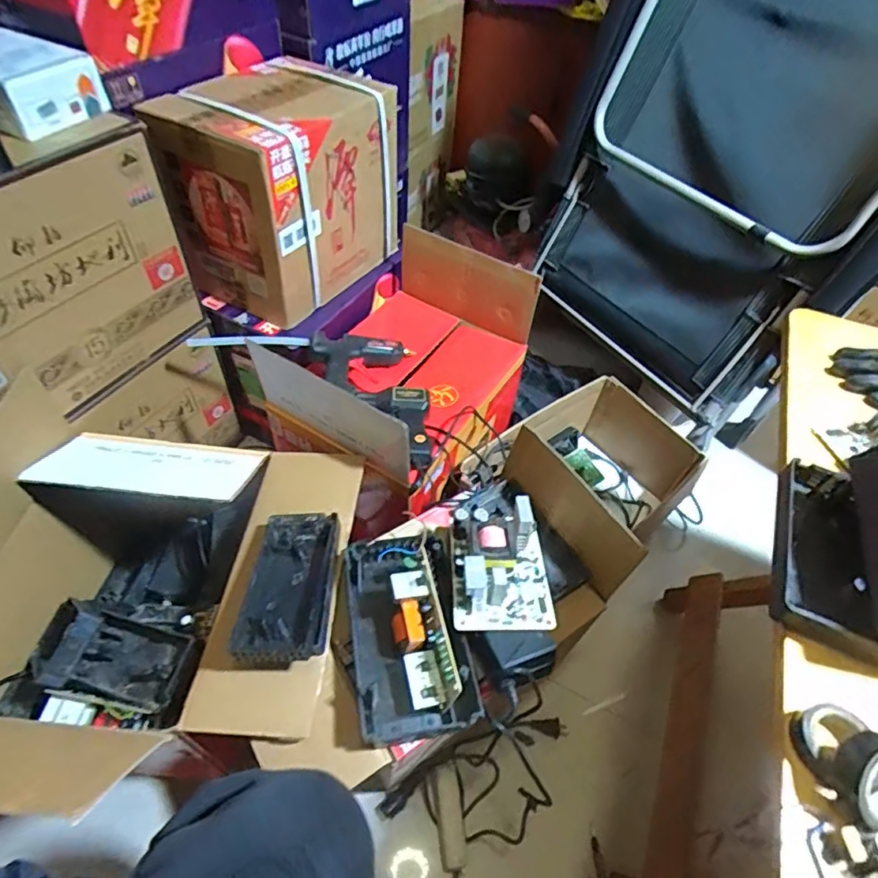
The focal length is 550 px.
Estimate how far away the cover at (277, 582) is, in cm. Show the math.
Edges: (293, 514), (274, 668)
Real span ~ 18.0 cm
Span in the image = sqrt((293 - 274)**2 + (668 - 514)**2) = 155 px
Distance from the camera = focal length * real span / span in the image = 550 * 18.0 / 155 = 63.9 cm
